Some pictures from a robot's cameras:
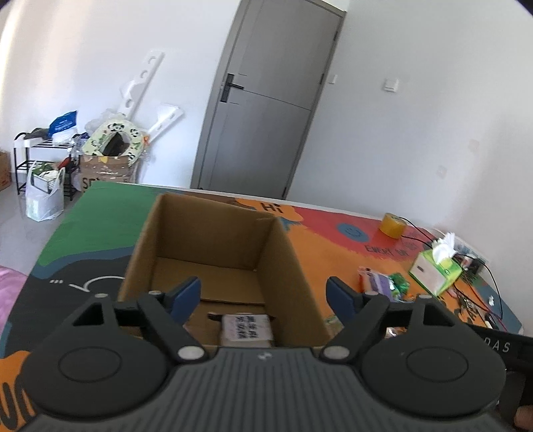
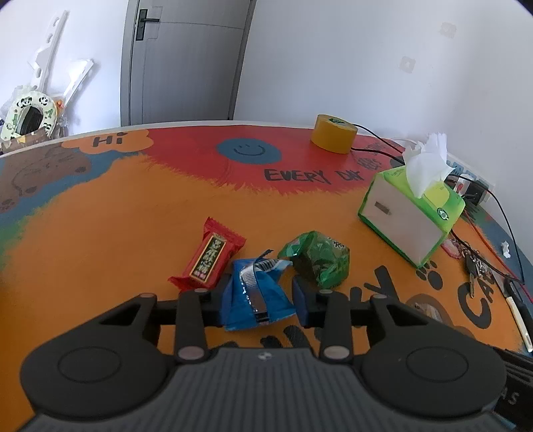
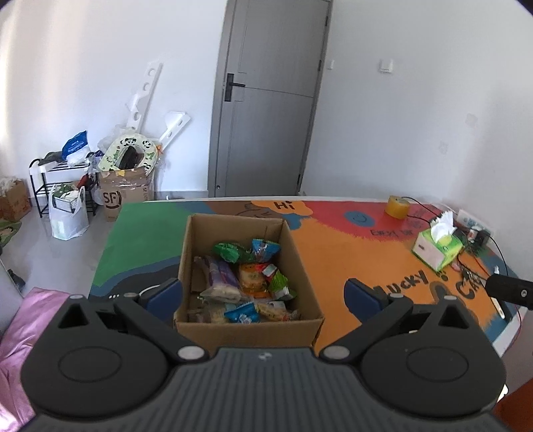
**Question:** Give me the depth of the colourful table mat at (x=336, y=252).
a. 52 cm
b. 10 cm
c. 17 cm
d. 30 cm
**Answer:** a

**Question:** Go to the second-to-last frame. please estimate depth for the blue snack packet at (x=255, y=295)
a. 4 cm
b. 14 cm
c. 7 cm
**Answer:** b

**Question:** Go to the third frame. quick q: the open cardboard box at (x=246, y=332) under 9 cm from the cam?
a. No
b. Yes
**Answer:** a

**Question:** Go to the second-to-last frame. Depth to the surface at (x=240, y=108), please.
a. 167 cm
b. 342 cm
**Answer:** a

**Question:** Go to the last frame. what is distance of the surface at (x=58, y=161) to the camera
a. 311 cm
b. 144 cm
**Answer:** b

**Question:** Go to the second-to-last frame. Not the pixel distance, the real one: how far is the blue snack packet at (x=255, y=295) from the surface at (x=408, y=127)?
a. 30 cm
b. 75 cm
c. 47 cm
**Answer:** b

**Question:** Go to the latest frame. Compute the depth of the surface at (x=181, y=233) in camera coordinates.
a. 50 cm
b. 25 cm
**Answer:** a

